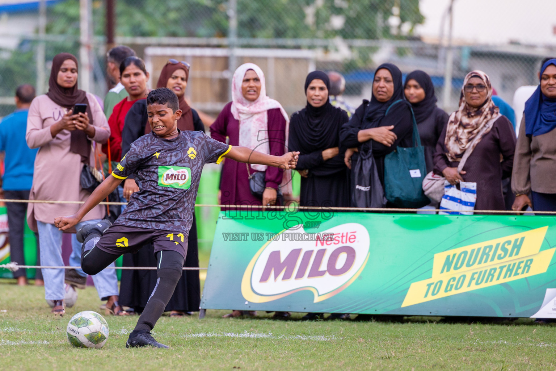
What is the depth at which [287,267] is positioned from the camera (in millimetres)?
11344

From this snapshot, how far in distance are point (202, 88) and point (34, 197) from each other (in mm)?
17227

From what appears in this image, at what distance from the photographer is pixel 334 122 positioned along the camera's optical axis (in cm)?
1256

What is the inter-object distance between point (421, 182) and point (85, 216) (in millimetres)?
3290

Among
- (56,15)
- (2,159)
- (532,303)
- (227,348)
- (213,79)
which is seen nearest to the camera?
(227,348)

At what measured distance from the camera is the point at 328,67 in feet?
103

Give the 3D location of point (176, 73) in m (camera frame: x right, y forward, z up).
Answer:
(-1.03, 12.65, 1.14)

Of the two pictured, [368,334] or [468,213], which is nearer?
[368,334]

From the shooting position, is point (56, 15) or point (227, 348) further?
point (56, 15)

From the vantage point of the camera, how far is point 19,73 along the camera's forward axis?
95.4ft

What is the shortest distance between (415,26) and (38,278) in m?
14.8

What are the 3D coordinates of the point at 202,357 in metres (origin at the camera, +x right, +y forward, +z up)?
(-0.49, 8.04, -1.11)

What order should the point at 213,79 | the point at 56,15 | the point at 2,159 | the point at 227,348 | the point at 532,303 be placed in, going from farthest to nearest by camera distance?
1. the point at 56,15
2. the point at 213,79
3. the point at 2,159
4. the point at 532,303
5. the point at 227,348

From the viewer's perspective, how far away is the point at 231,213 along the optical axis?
11.8m

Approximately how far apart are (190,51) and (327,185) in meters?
16.8

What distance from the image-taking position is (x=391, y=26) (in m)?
30.2

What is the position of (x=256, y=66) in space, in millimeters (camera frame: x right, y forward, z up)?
(-224, 12750, 1218)

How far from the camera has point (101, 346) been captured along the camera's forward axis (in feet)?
27.9

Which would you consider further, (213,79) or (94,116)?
(213,79)

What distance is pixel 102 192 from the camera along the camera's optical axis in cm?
923

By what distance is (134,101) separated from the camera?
12.9 meters

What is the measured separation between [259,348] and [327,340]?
0.84 m

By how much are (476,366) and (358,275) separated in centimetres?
343
